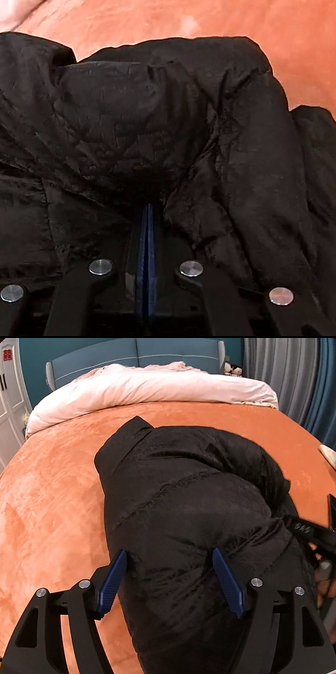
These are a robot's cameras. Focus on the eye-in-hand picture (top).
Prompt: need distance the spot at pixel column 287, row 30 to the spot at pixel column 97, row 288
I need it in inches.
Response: Approximately 8.2 in.

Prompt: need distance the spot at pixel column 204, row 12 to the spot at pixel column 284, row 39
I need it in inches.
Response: Approximately 4.0 in.

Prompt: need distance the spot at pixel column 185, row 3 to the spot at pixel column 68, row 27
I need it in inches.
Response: Approximately 10.9 in.

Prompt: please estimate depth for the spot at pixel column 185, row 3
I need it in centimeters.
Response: The depth is 27.8 cm.

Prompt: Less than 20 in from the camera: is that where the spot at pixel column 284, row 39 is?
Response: Yes.

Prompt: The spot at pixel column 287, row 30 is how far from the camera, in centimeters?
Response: 18.6 cm, roughly.

